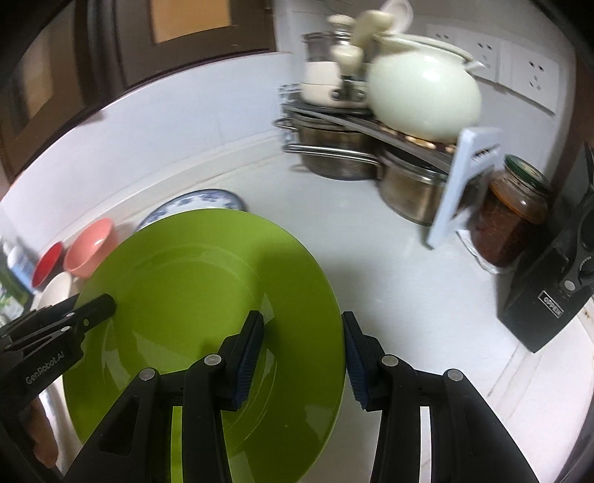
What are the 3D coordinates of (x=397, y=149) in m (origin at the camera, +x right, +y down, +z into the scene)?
(0.131, -0.143, 0.266)

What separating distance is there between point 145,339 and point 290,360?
0.106m

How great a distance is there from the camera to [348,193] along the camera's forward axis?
1.209ft

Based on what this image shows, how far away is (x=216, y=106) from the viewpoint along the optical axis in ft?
1.177

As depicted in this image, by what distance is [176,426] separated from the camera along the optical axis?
90mm

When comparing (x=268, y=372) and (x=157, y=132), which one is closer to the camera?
(x=268, y=372)

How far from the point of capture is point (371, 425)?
5.80 inches

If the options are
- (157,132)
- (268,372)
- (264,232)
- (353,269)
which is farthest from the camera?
(157,132)

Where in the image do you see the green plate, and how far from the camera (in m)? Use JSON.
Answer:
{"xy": [201, 297], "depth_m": 0.140}

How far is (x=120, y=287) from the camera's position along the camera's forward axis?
0.145 metres

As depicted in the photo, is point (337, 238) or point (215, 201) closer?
point (337, 238)

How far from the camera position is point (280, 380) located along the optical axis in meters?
0.097

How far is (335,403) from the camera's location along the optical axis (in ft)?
0.262

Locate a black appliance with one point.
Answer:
[557, 290]

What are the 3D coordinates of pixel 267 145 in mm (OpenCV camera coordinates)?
(-74, -244, 466)

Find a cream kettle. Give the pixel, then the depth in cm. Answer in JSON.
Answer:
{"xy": [423, 97], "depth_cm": 16.7}

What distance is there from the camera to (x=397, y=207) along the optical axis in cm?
31.8

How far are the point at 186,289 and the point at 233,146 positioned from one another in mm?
396

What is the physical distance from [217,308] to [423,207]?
28.9cm

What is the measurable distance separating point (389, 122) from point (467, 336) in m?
0.261
